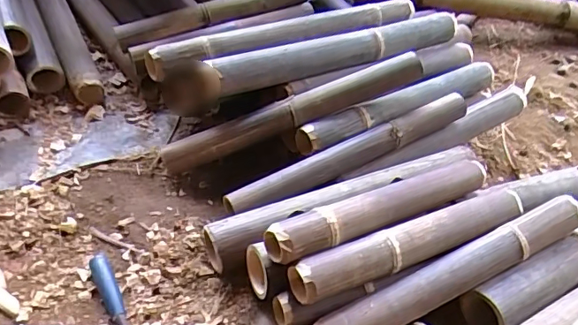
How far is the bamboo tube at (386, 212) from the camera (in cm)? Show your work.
Endpoints: (266, 248), (485, 171)
Real size ≈ 34.0 cm
Size in pixels = √((485 − 266)² + (248 − 171)²) = 232 px
Focal length ≈ 500 px
Depth = focal length × real size ÷ size in pixels = 500 × 34.0 ÷ 232 = 73.3 cm
